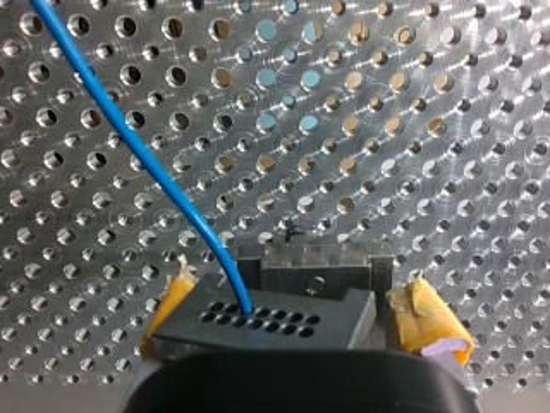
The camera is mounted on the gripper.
Give an estimate of the distance between pixel 86,166 and pixel 447,271. Use cm.
19.0
Tell me the distance between the camera and pixel 408,138. Use cm.
24.4
what depth is pixel 181,221 at
Use cm.
26.3
For this image, determine the depth of pixel 219,203. Use cm.
25.9
Checking: how far is pixel 86,166 from my camera right now? Use cm.
25.3
What's the depth of pixel 62,283 in this frame? Use cm.
27.7
Estimate how far pixel 181,221 lies from pixel 408,138 in the physical scene. Use cm.
11.9
Guess how far pixel 447,271 is from the lens. Use cm.
27.1
